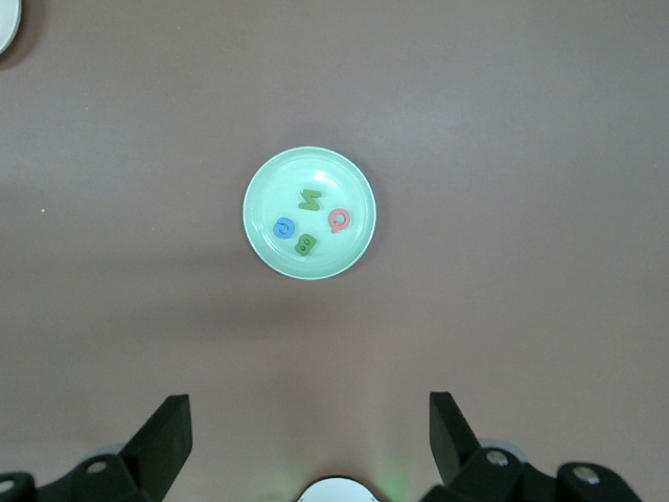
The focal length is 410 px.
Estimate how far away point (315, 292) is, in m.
0.649
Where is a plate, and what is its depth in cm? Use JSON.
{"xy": [309, 204], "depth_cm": 62.2}
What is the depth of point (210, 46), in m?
0.588
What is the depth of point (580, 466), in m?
0.098
